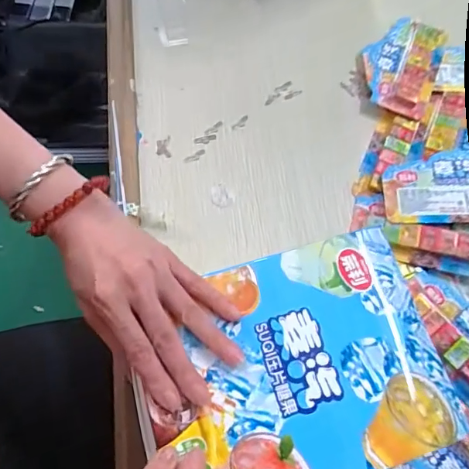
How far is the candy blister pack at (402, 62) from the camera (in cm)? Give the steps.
Endpoints: (415, 20), (382, 108)
Actual size ~ 10.7 cm
Size in pixels = sqrt((415 - 382)**2 + (108 - 20)**2) = 94 px
Focal length ~ 440 px
Depth = focal length * actual size / size in pixels = 440 * 10.7 / 94 = 50.1 cm
